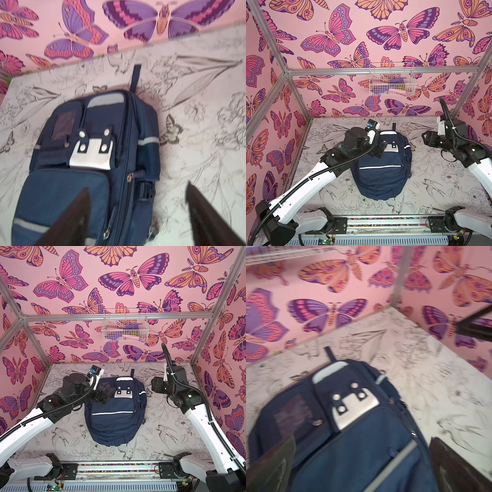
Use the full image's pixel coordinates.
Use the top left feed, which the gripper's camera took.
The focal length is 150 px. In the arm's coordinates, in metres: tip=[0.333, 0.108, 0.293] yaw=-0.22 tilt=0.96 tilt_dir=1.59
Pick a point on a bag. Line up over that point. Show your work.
Bag: pixel (67, 188)
Where the gripper would land: (177, 189)
Offset right in the picture ≈ -0.215 m
Offset up in the picture ≈ 0.005 m
Picture right, in the arm's axes = (cos(yaw), sin(yaw)) = (cos(-0.22), sin(-0.22)) = (0.976, -0.218)
Picture up, in the arm's axes = (-sin(yaw), cos(yaw)) = (0.218, 0.976)
Move = offset right × picture right + offset up × picture up = -0.215 × (0.976, -0.218) + 0.005 × (0.218, 0.976) = (-0.209, 0.052) m
Target = tip + move = (0.333, 0.108) + (-0.209, 0.052) = (0.124, 0.160) m
Distance to move = √((-0.209)² + 0.052²) = 0.215 m
Lined up before the move (within 0.02 m)? 0.215 ≥ 0.02, so no
